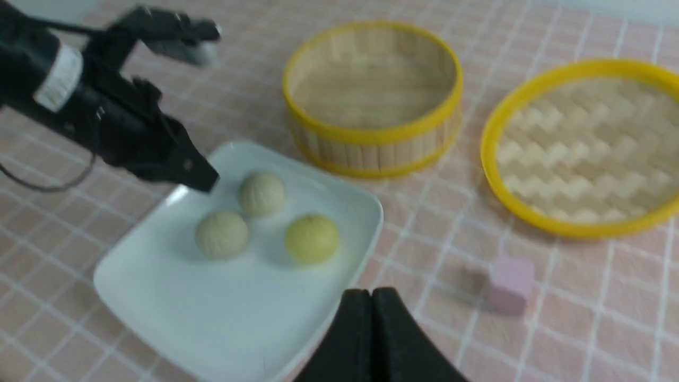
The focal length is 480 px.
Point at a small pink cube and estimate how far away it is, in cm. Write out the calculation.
Position in the image: (512, 272)
Endpoints: (506, 313), (515, 258)
Span in the image = √((515 − 506)² + (313 − 258)²) = 56 px
True span ≈ 5.1 cm
Distance from the camera = focal length × true span ÷ span in the image = 480 × 5.1 ÷ 56 = 43.7 cm
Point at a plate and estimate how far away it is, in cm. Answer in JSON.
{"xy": [232, 316], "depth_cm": 46.4}
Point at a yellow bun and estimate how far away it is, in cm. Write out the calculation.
Position in the image: (312, 235)
Endpoints: (285, 239), (339, 239)
Span in the image = 339 − 285 = 54 px
True span ≈ 5.3 cm
Distance from the camera = focal length × true span ÷ span in the image = 480 × 5.3 ÷ 54 = 47.1 cm
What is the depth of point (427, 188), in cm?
55.4
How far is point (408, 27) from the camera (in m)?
0.64
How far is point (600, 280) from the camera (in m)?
0.46
